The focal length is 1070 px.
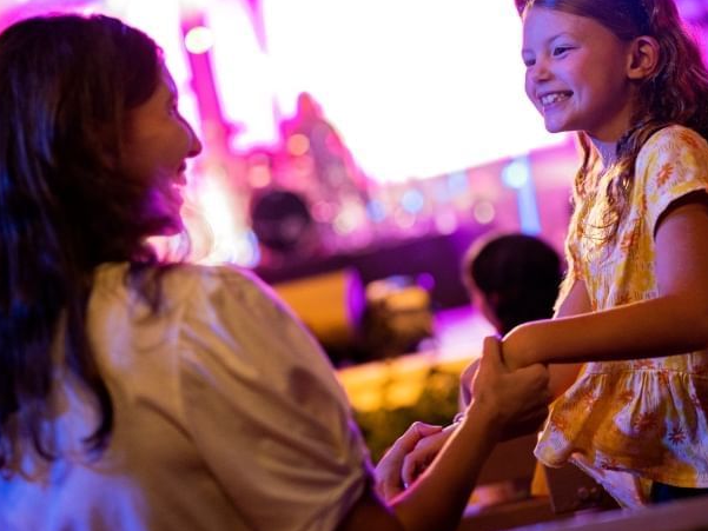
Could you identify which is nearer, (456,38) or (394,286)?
(394,286)

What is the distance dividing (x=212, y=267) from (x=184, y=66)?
29.1 ft

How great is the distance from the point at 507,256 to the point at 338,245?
5.30 m

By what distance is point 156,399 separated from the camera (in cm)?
95

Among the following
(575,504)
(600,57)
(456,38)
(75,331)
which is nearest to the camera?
(75,331)

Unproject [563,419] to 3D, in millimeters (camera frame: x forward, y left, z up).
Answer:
(1421, -276, -203)

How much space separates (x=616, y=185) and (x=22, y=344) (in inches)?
31.1

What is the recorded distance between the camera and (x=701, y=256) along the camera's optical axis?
3.90ft

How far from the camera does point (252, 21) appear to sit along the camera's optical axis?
372 inches

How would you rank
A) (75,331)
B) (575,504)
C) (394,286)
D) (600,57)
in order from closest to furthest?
(75,331) < (600,57) < (575,504) < (394,286)

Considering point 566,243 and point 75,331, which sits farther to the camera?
point 566,243

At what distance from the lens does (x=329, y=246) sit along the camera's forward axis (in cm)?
790

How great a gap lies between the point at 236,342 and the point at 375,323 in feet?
16.7

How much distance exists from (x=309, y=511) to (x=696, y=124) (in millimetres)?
804

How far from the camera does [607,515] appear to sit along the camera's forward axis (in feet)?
2.74

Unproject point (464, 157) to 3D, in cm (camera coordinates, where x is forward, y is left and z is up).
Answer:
(852, -89, 87)

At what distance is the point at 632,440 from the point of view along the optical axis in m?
1.37

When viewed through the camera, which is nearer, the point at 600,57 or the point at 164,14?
the point at 600,57

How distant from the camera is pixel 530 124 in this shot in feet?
27.6

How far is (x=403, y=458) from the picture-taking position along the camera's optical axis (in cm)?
137

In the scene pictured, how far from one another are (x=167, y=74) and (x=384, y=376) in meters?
3.22

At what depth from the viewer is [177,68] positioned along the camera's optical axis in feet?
31.6

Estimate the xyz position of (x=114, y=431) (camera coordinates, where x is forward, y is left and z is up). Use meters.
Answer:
(0.95, 0.21, -0.15)
